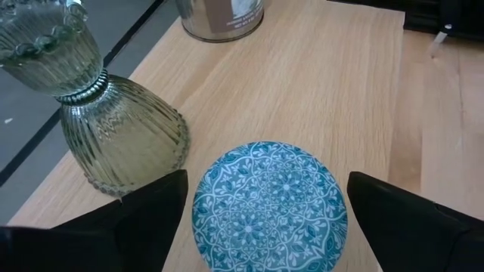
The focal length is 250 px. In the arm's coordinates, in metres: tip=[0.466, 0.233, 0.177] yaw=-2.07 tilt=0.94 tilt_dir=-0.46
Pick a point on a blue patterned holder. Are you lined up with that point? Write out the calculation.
Blue patterned holder: at (269, 218)
Spot straight below the gripper: (266, 181)
Error right in the image ≈ 0.000 m
Error up in the image ≈ -0.018 m
Image right, in the arm's axes = (cos(yaw), sin(yaw)) = (cos(-2.07), sin(-2.07)) = (-0.479, -0.878)
Image up, in the arm's axes = (-sin(yaw), cos(yaw)) = (0.878, -0.479)
Move = error right · image right + error up · image up = 0.000 · (-0.479, -0.878) + (-0.018) · (0.878, -0.479) = (-0.016, 0.009) m
Target = tip + move = (0.466, 0.233) + (-0.016, 0.009) = (0.450, 0.242) m
Length of the move = √((-0.016)² + 0.009²) = 0.018 m
Lined up (within 0.02 m)? 0.018 < 0.02, so yes
